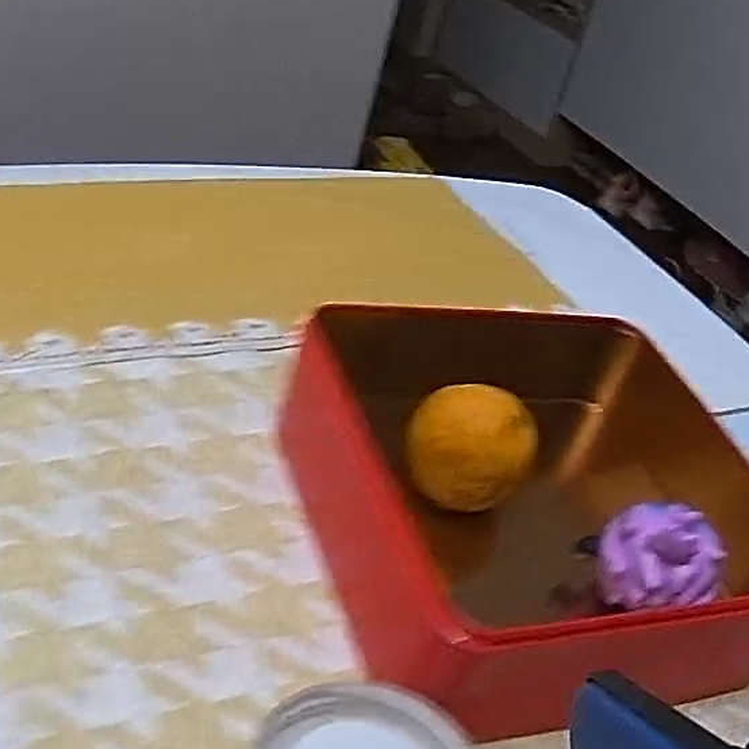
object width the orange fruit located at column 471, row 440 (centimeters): 5.5
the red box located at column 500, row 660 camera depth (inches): 12.4
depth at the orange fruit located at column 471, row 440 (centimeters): 40.5
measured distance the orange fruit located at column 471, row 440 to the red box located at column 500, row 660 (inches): 4.5
